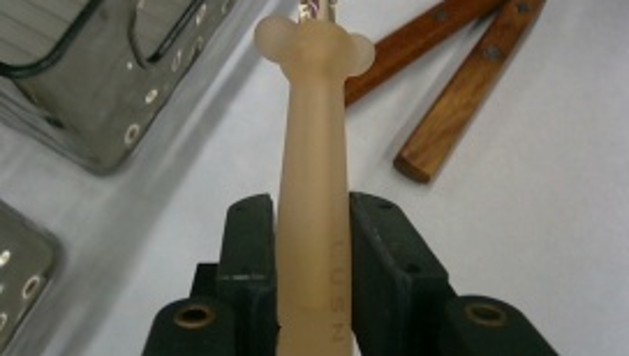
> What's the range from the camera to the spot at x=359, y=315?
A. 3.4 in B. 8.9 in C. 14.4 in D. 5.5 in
A. 3.4 in
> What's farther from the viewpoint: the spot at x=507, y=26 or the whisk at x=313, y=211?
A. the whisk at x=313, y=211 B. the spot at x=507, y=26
B. the spot at x=507, y=26
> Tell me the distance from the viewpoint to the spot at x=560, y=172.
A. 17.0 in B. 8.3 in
B. 8.3 in
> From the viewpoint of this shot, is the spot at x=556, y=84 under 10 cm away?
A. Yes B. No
B. No
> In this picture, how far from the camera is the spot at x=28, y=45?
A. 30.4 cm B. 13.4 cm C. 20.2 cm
C. 20.2 cm
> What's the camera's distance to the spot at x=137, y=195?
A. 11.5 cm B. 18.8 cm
B. 18.8 cm
